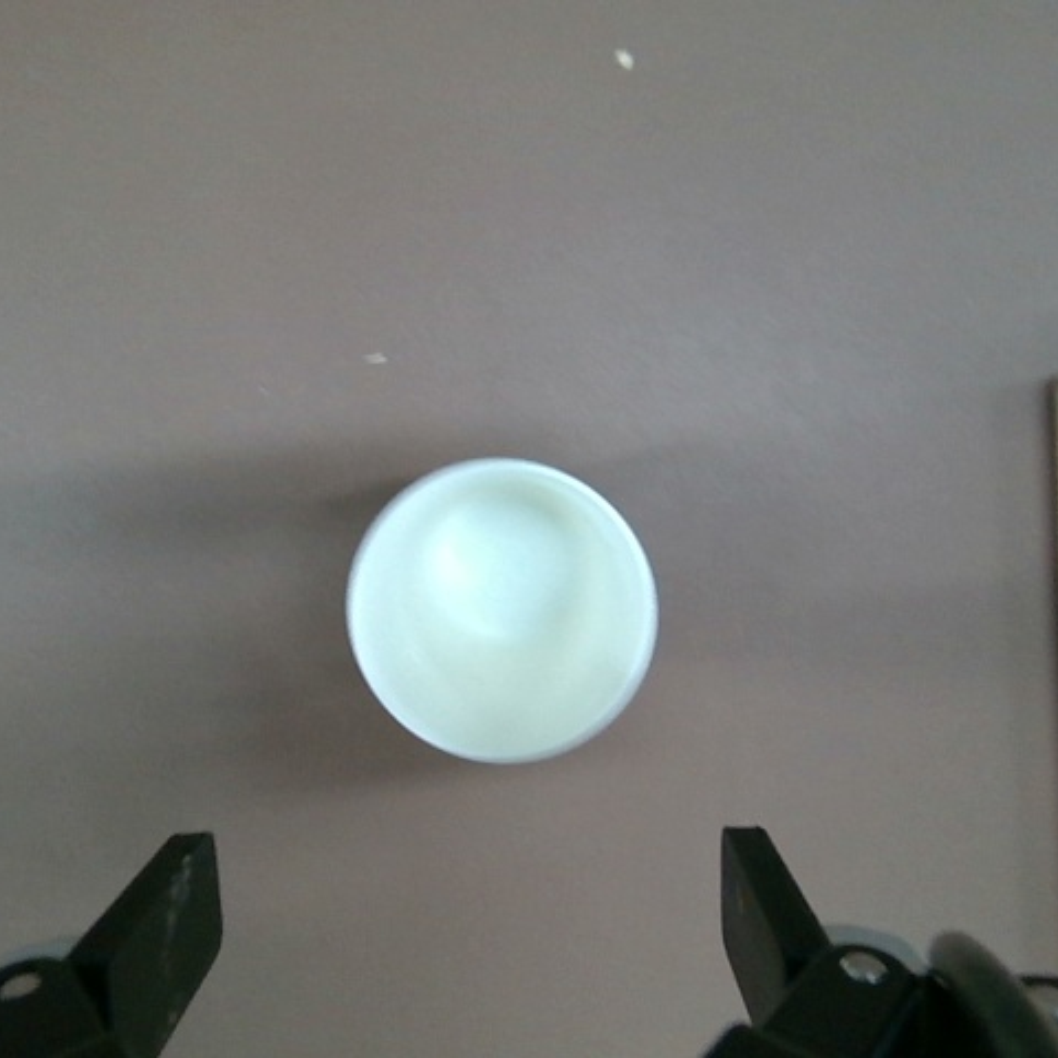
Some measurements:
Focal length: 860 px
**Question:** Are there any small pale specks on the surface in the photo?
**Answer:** Yes, a few small pale specks are visible on the surface.

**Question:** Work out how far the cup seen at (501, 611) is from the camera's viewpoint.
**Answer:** Around 26.9 centimetres

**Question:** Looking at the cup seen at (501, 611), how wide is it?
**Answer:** Around 7.4 centimetres

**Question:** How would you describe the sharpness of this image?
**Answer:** The image is somewhat soft and slightly grainy, with little fine detail.

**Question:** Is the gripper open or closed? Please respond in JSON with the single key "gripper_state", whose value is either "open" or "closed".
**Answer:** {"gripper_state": "open"}

